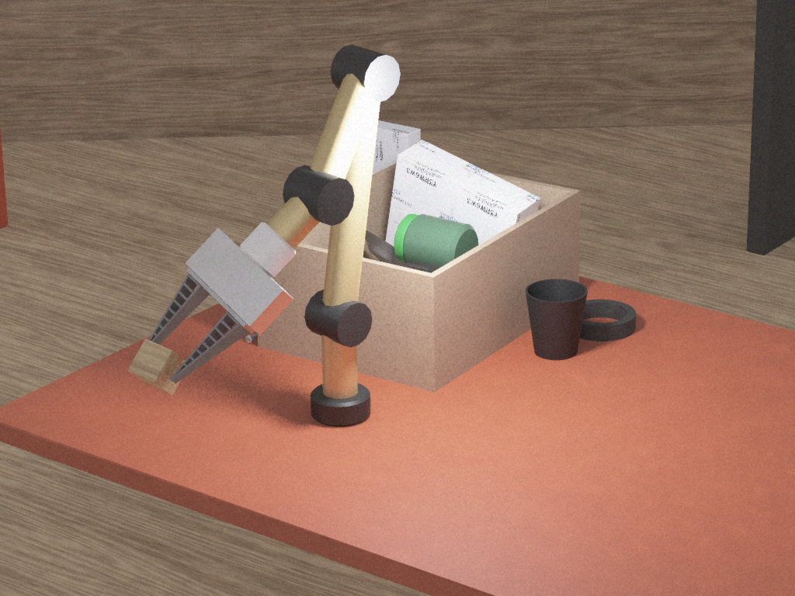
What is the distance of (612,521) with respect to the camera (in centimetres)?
300.8

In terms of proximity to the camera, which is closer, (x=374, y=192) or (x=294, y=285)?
(x=294, y=285)

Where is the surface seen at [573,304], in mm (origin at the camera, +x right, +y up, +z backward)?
(245, -9, -3420)

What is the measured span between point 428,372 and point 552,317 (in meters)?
0.20

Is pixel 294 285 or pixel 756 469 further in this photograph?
pixel 294 285

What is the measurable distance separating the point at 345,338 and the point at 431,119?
3.24 metres

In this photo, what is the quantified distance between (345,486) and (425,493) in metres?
0.10

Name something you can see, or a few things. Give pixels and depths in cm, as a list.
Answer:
- jar [432, 240]: 341.7 cm
- cup [556, 317]: 342.4 cm

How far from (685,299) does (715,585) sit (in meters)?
2.52

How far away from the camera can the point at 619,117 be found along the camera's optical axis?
21.090 feet

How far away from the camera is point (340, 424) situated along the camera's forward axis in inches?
128.47

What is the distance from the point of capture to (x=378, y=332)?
338.6 centimetres

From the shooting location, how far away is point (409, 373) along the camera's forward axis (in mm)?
3380

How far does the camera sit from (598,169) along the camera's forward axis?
613.3 centimetres

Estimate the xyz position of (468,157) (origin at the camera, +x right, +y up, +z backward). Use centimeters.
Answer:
(18.0, 35.7, -623.5)

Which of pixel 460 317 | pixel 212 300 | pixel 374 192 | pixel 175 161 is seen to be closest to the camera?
pixel 460 317

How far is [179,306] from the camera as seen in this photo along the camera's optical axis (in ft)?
10.07

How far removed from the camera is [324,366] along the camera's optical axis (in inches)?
128.37
